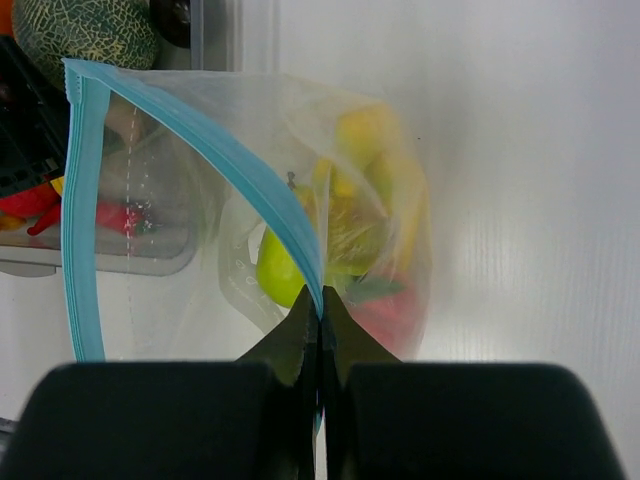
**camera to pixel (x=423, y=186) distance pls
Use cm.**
About 34.8 cm.

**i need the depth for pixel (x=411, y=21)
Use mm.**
Maybe 341 mm.

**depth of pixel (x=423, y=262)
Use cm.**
It's about 34.9 cm away.

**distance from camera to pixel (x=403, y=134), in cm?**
Somewhere near 35.1 cm.

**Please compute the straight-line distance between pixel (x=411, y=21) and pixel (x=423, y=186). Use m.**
About 0.145 m, straight-line.

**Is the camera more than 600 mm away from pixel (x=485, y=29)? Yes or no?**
no

